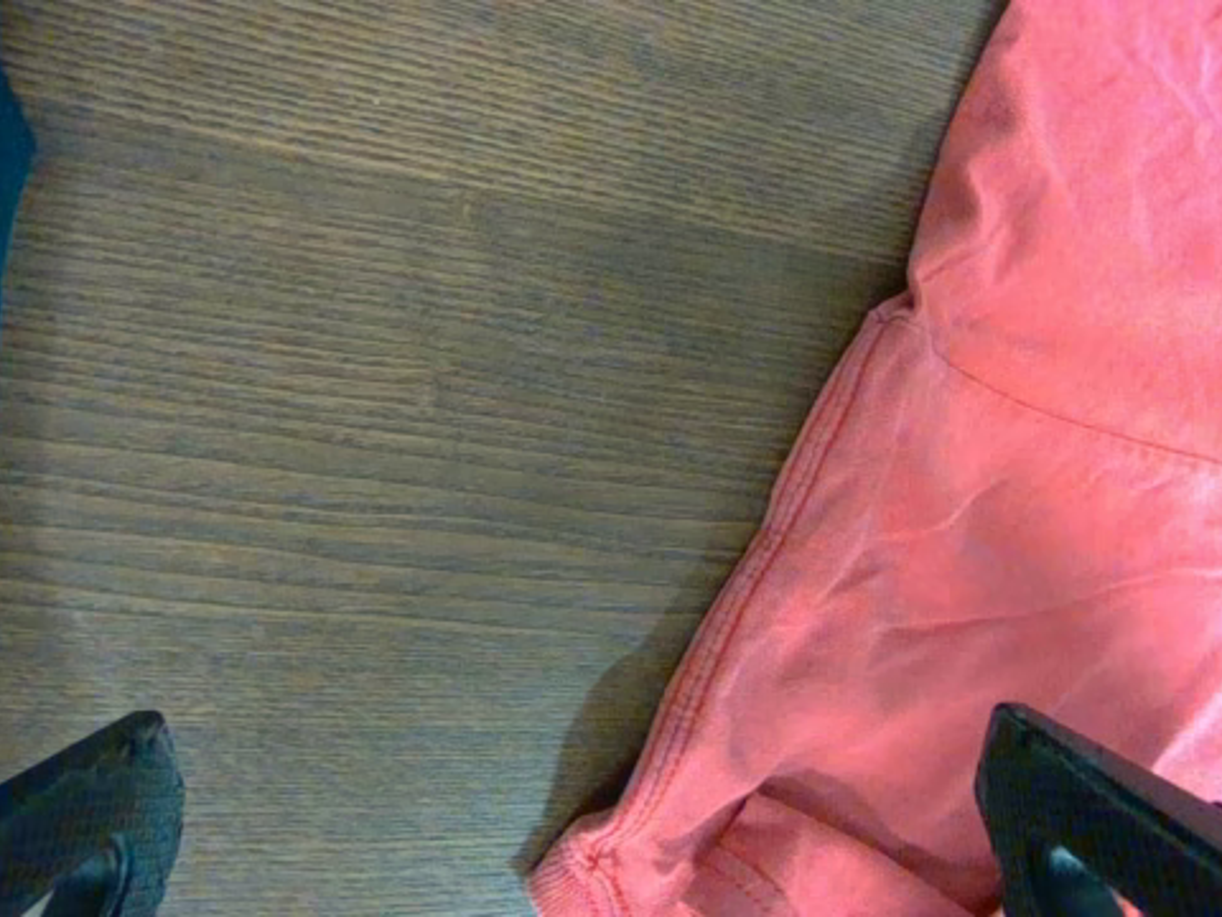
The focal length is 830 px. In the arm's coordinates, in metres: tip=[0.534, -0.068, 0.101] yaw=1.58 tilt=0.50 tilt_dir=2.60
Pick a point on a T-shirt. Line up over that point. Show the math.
T-shirt: pixel (1078, 533)
Going straight down, the gripper lands at: (457, 585)
Gap right in the picture ≈ 0.184 m
Gap up in the picture ≈ 0.007 m
Picture right, in the arm's axes = (cos(yaw), sin(yaw)) = (cos(1.58), sin(1.58)) = (-0.009, 1.000)
Picture up, in the arm's axes = (-sin(yaw), cos(yaw)) = (-1.000, -0.009)
Move = gap right * picture right + gap up * picture up = 0.184 * (-0.009, 1.000) + 0.007 * (-1.000, -0.009) = (-0.009, 0.184) m
Goal = tip + move = (0.534, -0.068) + (-0.009, 0.184) = (0.525, 0.116) m
Distance to move = sqrt((-0.009)^2 + 0.184^2) = 0.184 m
Lined up already (within 0.02 m)? 0.184 >= 0.02, so no
